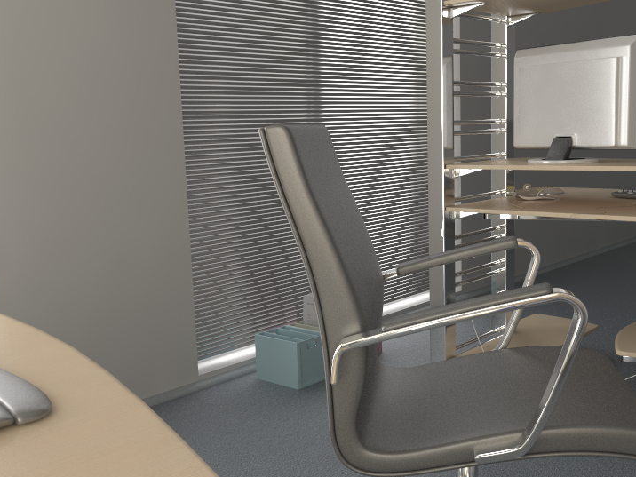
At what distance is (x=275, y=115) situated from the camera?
11.7ft

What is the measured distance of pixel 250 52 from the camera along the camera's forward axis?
11.3ft

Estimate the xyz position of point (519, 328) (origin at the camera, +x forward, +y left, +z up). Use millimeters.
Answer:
(3456, -889, -396)

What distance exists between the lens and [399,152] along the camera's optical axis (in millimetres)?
4253

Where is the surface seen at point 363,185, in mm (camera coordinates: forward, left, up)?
(4054, -236, 274)

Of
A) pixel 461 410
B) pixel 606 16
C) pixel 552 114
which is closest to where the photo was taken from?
pixel 461 410

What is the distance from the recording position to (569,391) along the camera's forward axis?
4.69 ft

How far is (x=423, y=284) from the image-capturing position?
4.51 metres

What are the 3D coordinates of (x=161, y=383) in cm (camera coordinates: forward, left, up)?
(310, 62, -57)

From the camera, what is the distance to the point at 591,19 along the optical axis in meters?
5.74

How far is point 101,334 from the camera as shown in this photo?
289 cm

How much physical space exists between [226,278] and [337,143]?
933 millimetres

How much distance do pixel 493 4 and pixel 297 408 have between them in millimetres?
1650

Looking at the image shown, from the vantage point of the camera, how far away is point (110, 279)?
2.90 meters

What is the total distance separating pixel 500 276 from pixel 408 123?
1260 mm

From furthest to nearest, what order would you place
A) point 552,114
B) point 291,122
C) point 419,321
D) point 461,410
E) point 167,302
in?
point 291,122, point 167,302, point 552,114, point 461,410, point 419,321

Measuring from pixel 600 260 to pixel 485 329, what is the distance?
2230mm

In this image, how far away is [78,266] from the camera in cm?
280

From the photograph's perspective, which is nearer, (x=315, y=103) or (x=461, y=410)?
(x=461, y=410)

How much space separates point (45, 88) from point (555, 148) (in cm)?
177

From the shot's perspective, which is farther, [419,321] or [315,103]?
[315,103]

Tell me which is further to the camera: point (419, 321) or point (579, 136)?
point (579, 136)

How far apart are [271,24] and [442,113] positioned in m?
1.01
